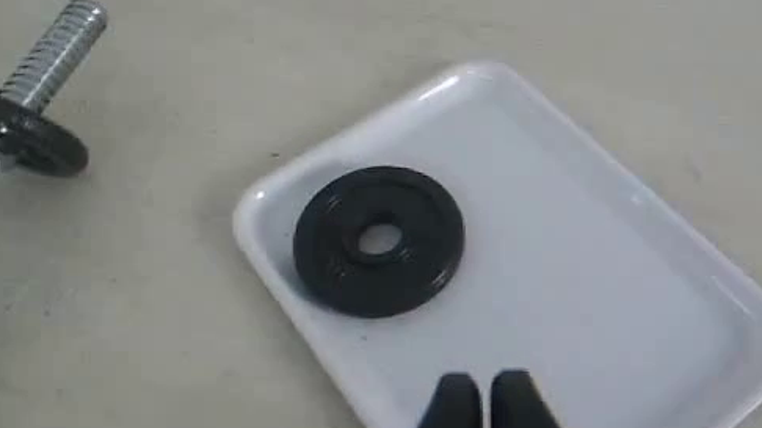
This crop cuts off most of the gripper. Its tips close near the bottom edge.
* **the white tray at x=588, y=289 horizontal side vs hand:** right
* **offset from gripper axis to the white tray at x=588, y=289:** 5.5 centimetres right; 10.4 centimetres down
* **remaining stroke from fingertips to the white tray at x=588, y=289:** 26.3 centimetres
